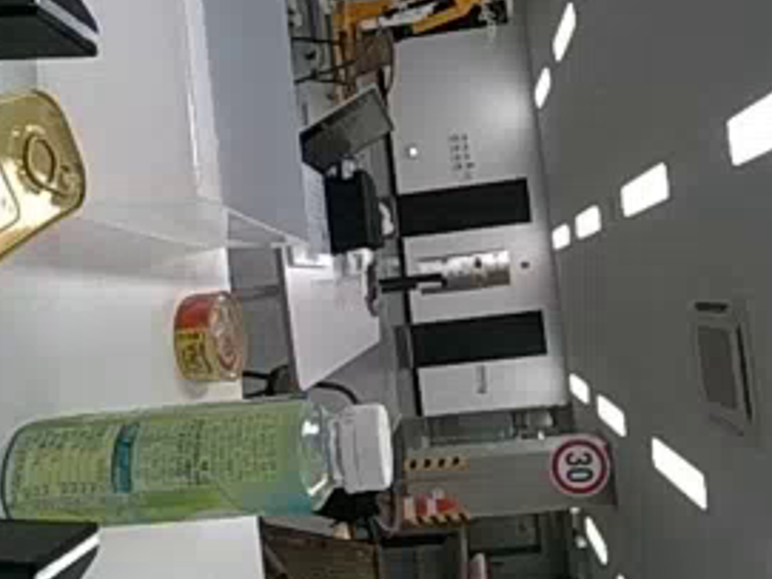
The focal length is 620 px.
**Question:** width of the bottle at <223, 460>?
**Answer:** I'd put it at 5.0 cm.

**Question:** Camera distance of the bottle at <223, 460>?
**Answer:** 27.5 cm.

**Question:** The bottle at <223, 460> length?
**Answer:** It comes to about 18.2 cm.

